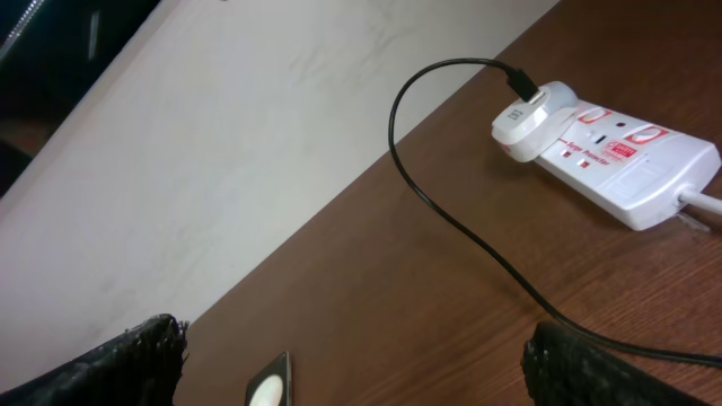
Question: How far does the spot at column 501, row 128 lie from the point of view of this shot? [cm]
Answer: 33.0 cm

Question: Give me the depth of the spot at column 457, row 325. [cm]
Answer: 29.1 cm

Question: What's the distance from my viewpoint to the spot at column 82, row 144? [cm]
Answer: 56.2 cm

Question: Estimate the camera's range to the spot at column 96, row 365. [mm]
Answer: 66 mm

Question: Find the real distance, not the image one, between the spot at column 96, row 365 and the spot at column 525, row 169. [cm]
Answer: 36.4 cm

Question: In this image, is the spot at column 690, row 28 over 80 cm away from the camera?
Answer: Nope

